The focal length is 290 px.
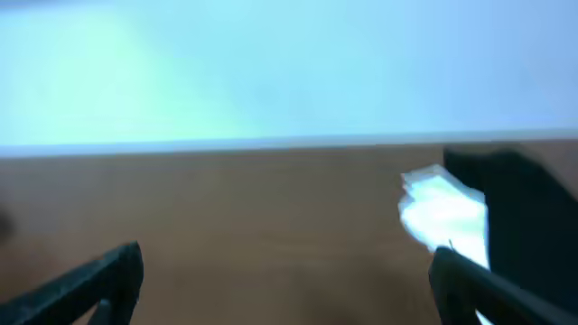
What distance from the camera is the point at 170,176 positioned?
0.645 m

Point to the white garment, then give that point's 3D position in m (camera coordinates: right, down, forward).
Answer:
[443,212], at (0.234, 0.077, 0.432)

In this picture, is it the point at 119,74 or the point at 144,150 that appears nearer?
the point at 119,74

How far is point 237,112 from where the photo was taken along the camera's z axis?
67.7 cm

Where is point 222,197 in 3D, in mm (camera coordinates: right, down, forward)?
(-121, 69, 558)

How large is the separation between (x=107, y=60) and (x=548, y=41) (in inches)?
34.94

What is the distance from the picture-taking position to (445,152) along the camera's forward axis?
60.8cm

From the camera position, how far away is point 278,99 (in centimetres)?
64.9

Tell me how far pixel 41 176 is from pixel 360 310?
78.3 cm

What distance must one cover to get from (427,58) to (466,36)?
73mm

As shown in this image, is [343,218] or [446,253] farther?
[343,218]

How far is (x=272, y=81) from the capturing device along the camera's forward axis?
0.630 metres

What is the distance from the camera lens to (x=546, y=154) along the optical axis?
1.851ft

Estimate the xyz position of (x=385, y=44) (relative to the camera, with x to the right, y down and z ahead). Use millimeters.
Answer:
(192, -226, 566)

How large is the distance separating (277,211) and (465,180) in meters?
0.332

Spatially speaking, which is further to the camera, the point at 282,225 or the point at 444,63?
the point at 444,63

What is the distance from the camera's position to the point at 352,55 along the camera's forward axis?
1.915ft

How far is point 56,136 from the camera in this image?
0.775 metres
